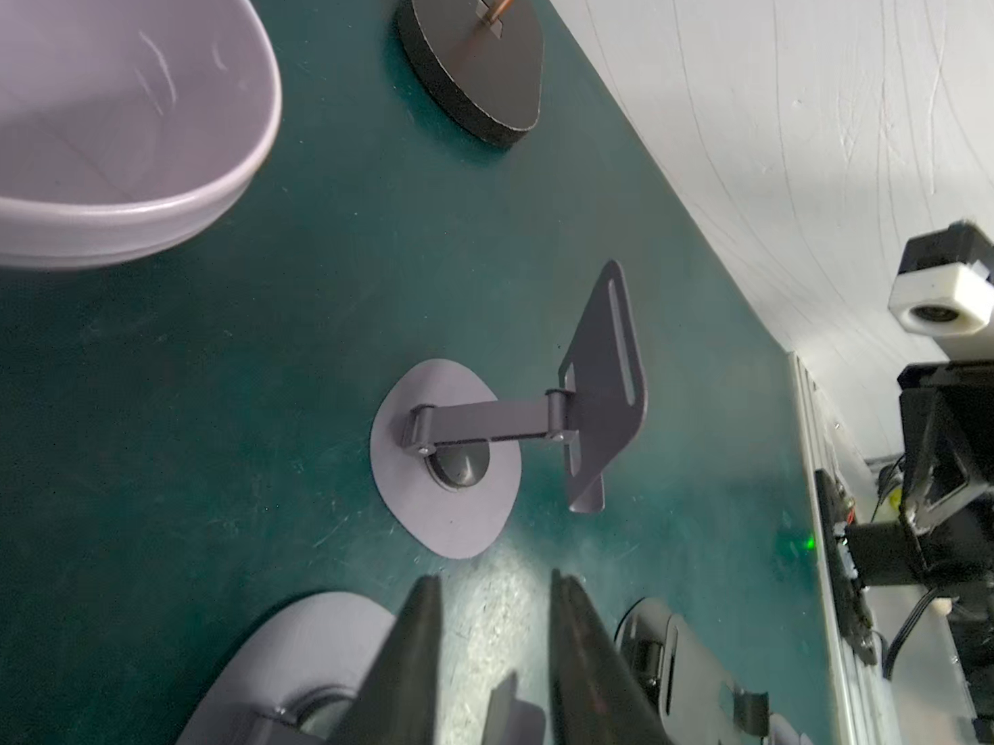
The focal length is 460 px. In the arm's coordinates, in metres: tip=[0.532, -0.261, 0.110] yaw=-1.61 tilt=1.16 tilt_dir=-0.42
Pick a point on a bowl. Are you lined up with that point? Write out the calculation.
Bowl: at (70, 85)
Going straight down, the gripper lands at: (322, 619)
Error right in the image ≈ -0.122 m
Error up in the image ≈ 0.139 m
Image right, in the arm's axes = (cos(yaw), sin(yaw)) = (cos(-1.61), sin(-1.61)) = (-0.039, -0.999)
Image up, in the arm's axes = (-sin(yaw), cos(yaw)) = (0.999, -0.039)
Move = error right × image right + error up × image up = -0.122 × (-0.039, -0.999) + 0.139 × (0.999, -0.039) = (0.144, 0.116) m
Goal = tip + move = (0.532, -0.261) + (0.144, 0.116) = (0.676, -0.145) m
Length of the move = √(0.144² + 0.116²) = 0.185 m
Lined up (within 0.02 m)? 0.185 ≥ 0.02, so no
